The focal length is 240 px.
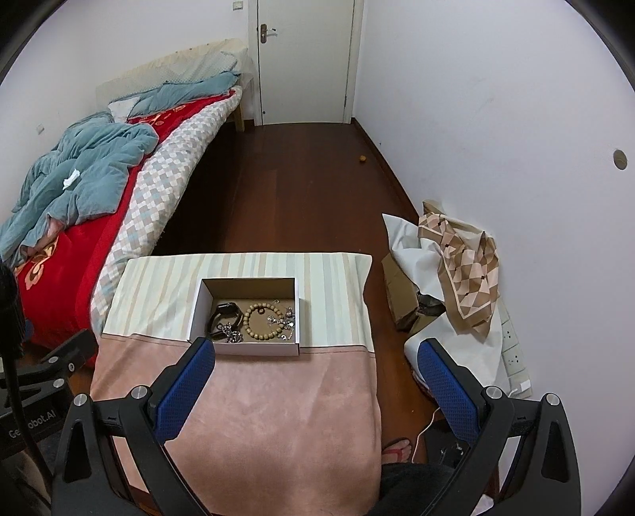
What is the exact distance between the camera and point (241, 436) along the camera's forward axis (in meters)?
0.316

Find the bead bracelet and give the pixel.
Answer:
(264, 324)

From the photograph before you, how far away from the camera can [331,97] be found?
1.855m

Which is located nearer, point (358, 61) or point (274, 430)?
point (274, 430)

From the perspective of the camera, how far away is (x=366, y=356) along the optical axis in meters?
0.415

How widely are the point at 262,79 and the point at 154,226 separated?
6.087 ft

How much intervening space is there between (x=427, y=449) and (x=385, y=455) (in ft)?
0.522

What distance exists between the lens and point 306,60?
152.2 cm

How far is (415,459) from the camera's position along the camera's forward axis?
1.958 ft

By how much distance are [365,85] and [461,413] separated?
2.209 m

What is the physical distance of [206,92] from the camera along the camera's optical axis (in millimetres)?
1256

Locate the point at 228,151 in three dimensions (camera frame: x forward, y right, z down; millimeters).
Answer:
(1687, -686, -936)

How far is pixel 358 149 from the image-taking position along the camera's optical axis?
1752 mm

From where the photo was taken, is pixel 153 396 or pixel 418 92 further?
pixel 418 92

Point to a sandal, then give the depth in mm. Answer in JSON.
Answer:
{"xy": [397, 451], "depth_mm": 608}

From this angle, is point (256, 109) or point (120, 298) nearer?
point (120, 298)

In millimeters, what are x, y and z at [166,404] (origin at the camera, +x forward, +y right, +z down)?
(65, -52, 47)

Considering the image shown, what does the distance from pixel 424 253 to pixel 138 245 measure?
36.09 inches

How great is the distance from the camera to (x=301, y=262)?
526 mm
